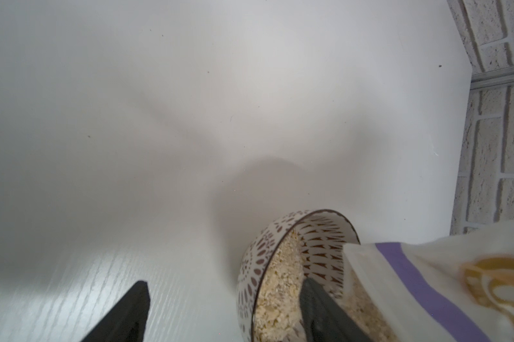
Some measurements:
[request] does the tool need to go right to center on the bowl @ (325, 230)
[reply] yes
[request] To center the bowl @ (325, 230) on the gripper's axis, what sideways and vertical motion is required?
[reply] 75 millimeters to the right and 32 millimeters down
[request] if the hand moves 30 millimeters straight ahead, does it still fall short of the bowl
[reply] yes
